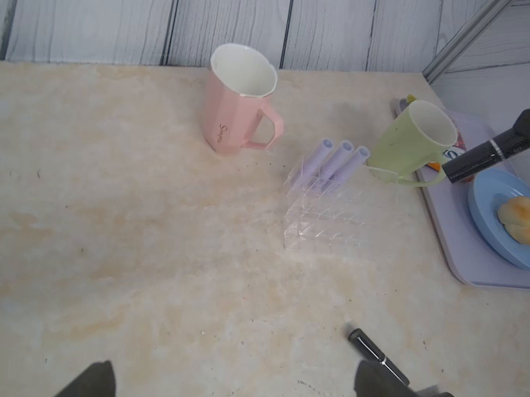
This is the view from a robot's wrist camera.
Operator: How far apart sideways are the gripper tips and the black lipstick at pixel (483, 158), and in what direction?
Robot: right 21.7cm
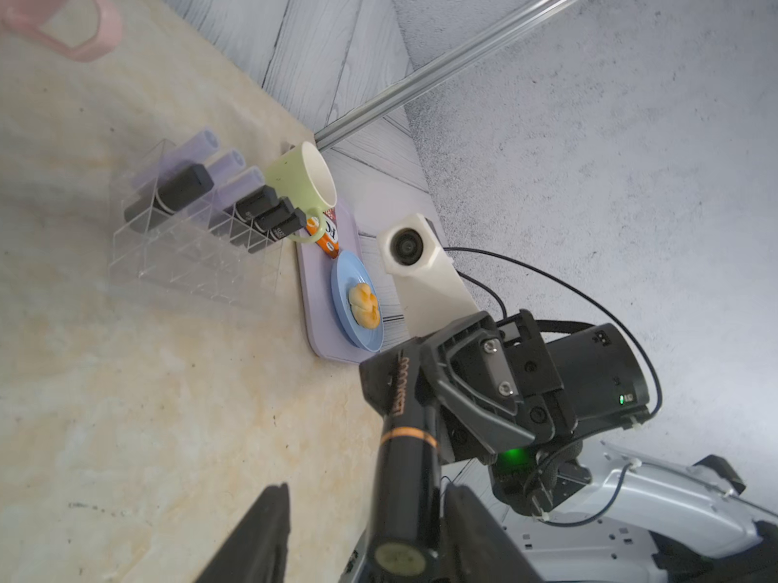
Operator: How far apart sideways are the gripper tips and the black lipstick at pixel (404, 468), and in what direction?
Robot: right 1.3cm
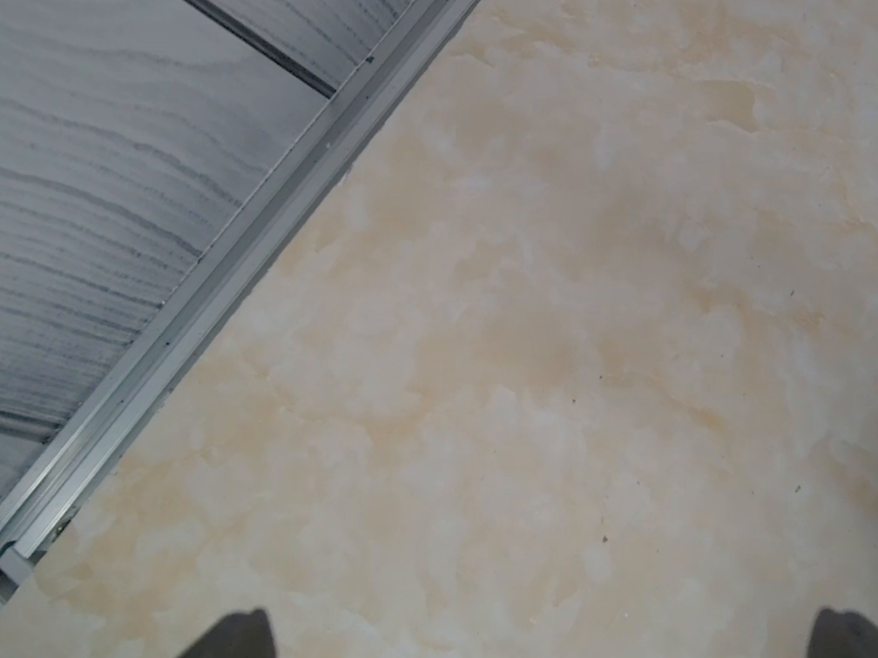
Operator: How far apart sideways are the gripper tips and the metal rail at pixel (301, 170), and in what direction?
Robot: left 12.2cm
